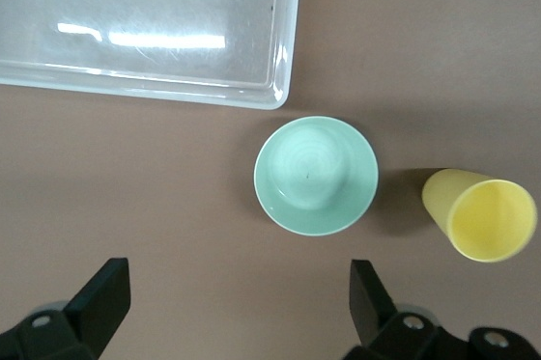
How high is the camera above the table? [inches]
15.5

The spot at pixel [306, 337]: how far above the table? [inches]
0.0

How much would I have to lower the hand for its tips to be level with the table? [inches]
9.6

